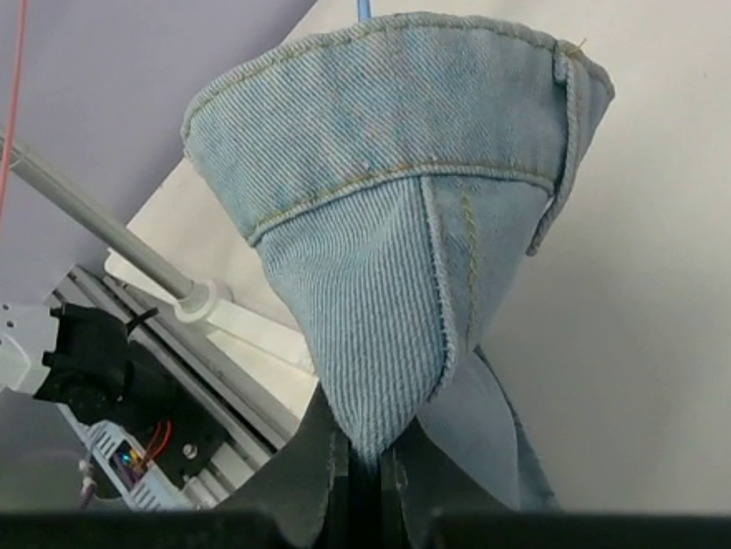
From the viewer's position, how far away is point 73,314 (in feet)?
1.869

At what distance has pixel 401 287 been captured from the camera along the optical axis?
114mm

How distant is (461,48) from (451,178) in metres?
0.024

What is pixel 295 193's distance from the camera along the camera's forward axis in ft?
0.408

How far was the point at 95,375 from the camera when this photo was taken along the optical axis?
0.554 metres

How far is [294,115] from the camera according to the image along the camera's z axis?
0.123 metres

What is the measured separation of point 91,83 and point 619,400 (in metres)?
0.703

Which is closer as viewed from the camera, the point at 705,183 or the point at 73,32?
the point at 705,183

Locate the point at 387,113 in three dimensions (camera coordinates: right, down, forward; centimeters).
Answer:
(0.4, -2.9, 12.1)

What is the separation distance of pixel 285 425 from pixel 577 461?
26.0 centimetres

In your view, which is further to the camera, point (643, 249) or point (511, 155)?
point (643, 249)

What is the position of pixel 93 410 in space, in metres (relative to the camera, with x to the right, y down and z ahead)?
(-0.244, 0.122, 0.578)

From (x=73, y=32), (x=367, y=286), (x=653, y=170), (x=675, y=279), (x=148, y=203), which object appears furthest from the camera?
(x=148, y=203)

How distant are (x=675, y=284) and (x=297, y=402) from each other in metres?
0.331

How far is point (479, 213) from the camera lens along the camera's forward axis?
0.122 m

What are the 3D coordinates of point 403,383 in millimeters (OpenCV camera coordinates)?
(7, 19, 111)

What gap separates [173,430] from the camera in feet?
2.091

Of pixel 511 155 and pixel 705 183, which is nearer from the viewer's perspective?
pixel 511 155

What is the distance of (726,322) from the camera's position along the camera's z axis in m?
0.450

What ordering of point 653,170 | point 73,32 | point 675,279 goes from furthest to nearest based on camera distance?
point 73,32, point 653,170, point 675,279

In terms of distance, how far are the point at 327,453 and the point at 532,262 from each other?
47.6 cm

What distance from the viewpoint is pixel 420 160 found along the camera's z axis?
120 mm
